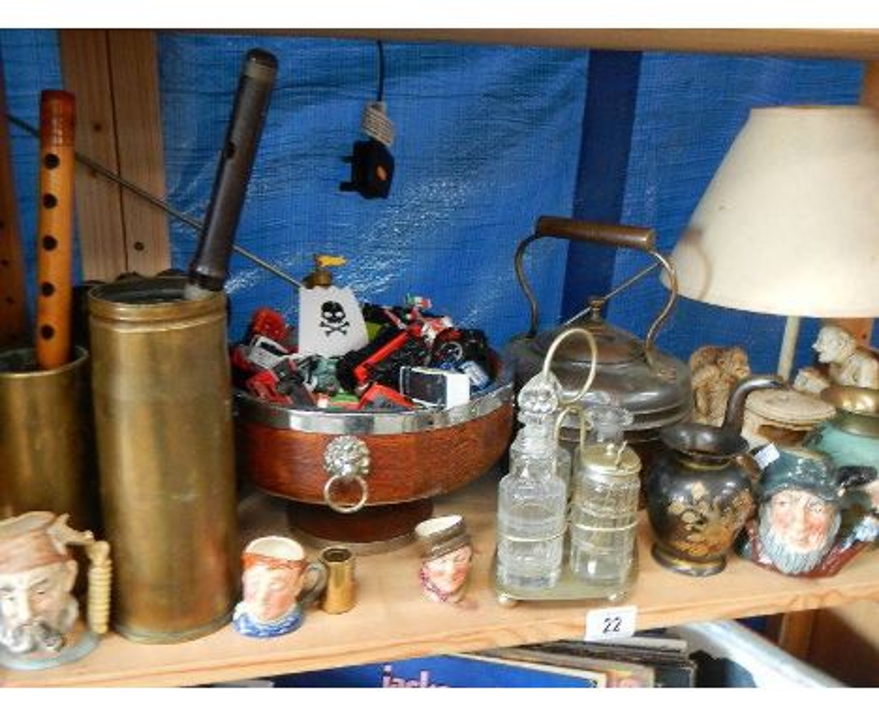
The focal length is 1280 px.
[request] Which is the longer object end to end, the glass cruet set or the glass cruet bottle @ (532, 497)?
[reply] glass cruet set
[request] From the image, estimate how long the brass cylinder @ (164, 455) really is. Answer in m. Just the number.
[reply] 0.264
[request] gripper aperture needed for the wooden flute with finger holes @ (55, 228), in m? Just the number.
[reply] 0.025
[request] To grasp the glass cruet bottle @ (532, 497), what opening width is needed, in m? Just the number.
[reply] 0.055
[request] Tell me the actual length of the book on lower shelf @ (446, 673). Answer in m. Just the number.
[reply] 0.315
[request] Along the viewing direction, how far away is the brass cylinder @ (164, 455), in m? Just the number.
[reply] 0.926
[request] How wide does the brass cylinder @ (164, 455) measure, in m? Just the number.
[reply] 0.097
